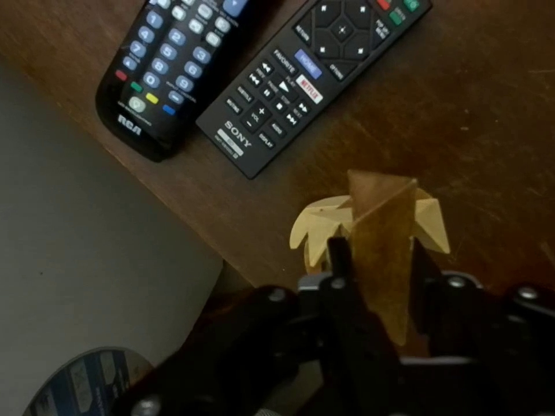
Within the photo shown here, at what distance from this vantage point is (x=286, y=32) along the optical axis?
209mm

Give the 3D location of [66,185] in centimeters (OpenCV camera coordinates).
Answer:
(-18.8, -2.0, 38.8)

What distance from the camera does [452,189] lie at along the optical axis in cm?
24.2

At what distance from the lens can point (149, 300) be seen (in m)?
0.527

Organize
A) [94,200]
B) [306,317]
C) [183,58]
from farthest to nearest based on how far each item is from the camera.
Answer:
[94,200]
[183,58]
[306,317]

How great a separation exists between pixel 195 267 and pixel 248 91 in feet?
1.699

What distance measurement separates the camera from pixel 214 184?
25.9 centimetres

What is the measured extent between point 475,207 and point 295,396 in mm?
882

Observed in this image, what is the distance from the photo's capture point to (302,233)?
0.220 meters

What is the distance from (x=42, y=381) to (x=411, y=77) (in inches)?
13.75

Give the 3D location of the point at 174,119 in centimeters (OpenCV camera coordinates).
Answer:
(-5.3, -4.5, 22.0)

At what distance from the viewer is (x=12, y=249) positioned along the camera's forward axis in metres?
0.325

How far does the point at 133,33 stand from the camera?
0.207 meters

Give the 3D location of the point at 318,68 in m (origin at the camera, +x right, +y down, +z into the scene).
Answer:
(0.021, -0.070, 0.212)

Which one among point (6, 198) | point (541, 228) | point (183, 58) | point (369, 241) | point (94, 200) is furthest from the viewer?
point (94, 200)

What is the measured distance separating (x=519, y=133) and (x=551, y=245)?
2.82 inches

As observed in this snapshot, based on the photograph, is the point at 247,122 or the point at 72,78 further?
the point at 72,78

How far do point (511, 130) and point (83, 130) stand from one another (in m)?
0.248

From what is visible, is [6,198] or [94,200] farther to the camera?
[94,200]

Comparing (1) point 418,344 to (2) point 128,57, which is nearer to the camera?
(2) point 128,57

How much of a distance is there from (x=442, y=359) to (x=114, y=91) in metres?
0.194

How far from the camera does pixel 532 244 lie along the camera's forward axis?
9.68 inches

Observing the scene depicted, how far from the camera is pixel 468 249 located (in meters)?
0.252
